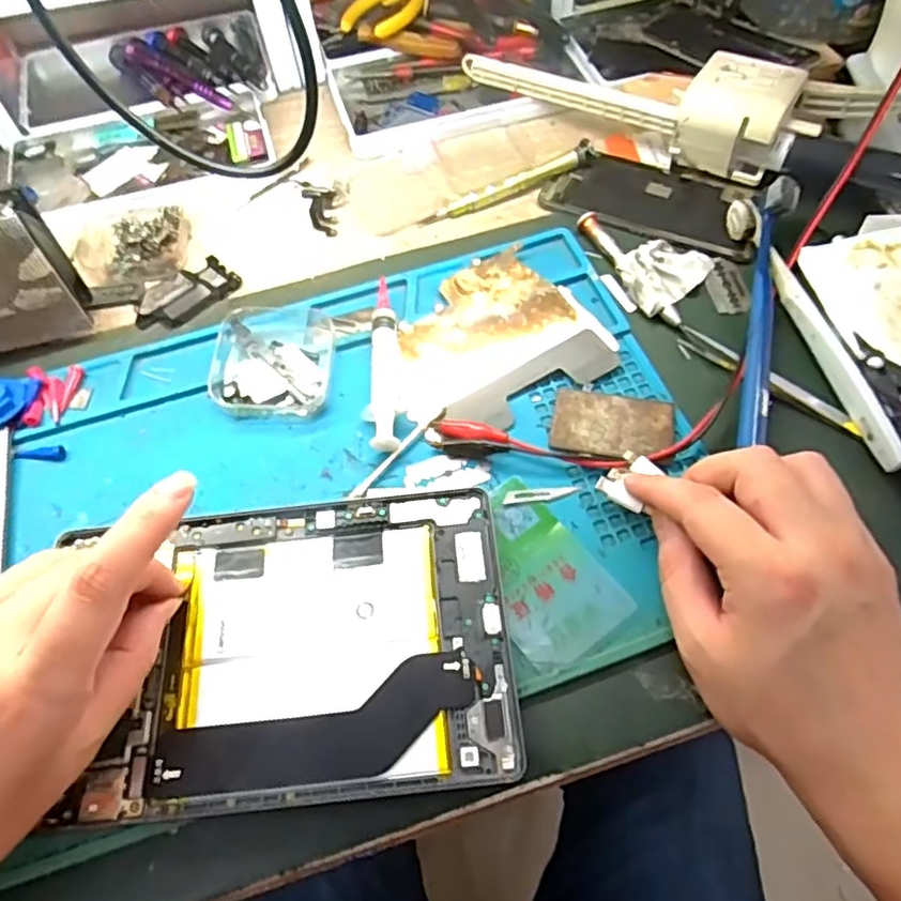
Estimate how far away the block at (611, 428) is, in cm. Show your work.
Endpoints: (552, 418), (674, 436)
True size ~ 6.3 cm
Size in the image = sqrt((674 - 552)**2 + (436 - 418)**2) = 123 px
Focal length ~ 670 px
Distance from the camera = focal length * true size / size in the image = 670 * 6.3 / 123 = 34.3 cm
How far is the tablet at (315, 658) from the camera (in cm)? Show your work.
Endpoints: (45, 819), (526, 764)
True size ~ 21.1 cm
Size in the image = sqrt((526 - 45)**2 + (819 - 764)**2) = 484 px
Distance from the camera = focal length * true size / size in the image = 670 * 21.1 / 484 = 29.2 cm
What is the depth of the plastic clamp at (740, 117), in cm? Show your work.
Endpoints: (758, 59), (710, 175)
True size ~ 8.0 cm
Size in the image = sqrt((758 - 710)**2 + (175 - 59)**2) = 126 px
Distance from the camera = focal length * true size / size in the image = 670 * 8.0 / 126 = 42.5 cm
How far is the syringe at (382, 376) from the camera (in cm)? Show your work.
Endpoints: (384, 277), (384, 453)
True size ~ 9.5 cm
Size in the image = 453 - 277 = 176 px
Distance from the camera = focal length * true size / size in the image = 670 * 9.5 / 176 = 36.2 cm
